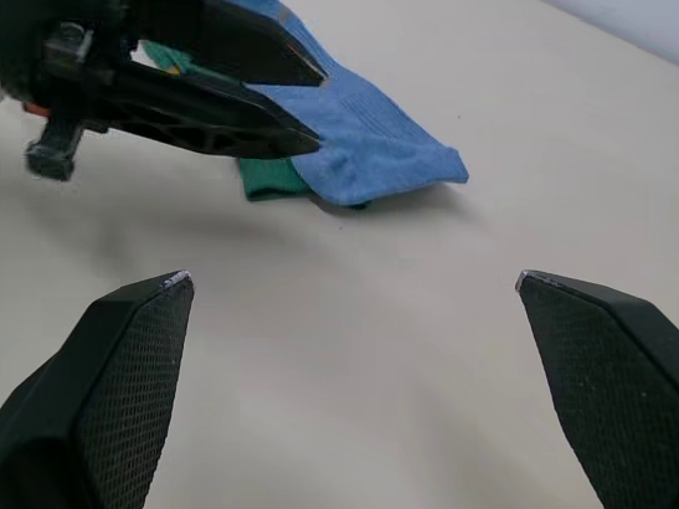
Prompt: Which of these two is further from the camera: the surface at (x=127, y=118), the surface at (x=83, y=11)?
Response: The surface at (x=127, y=118)

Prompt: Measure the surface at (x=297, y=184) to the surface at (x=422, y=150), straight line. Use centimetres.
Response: Approx. 8.5cm

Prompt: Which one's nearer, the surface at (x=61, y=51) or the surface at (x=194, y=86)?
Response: The surface at (x=61, y=51)

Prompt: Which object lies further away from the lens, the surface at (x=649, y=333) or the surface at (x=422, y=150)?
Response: The surface at (x=422, y=150)

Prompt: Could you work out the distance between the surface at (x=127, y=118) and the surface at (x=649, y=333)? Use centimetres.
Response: Approx. 16.1cm

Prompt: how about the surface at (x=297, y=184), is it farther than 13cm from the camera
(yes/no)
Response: Yes

